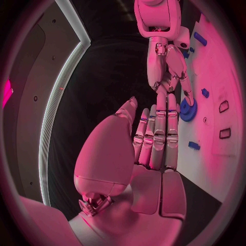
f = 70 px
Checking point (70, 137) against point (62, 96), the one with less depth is point (70, 137).
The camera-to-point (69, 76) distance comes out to 89cm.
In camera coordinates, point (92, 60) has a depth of 85cm.
